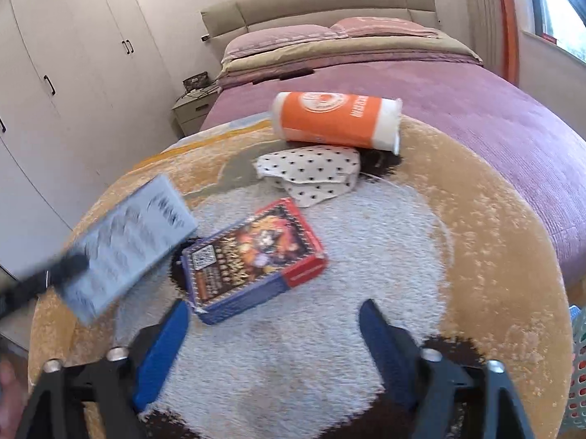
To reach the purple bed cover at (x=461, y=92), which is stationary, would the colourful cartoon cover at (x=254, y=255) move closer to the camera or farther from the camera?
farther

Horizontal direction for moving the purple bed cover at (x=461, y=92) to the colourful cartoon cover at (x=254, y=255)? (left/right)
left

Which way in the image, up or down, should the robot move the colourful cartoon cover at (x=254, y=255) to put it at the purple bed cover at (x=461, y=92)?
up

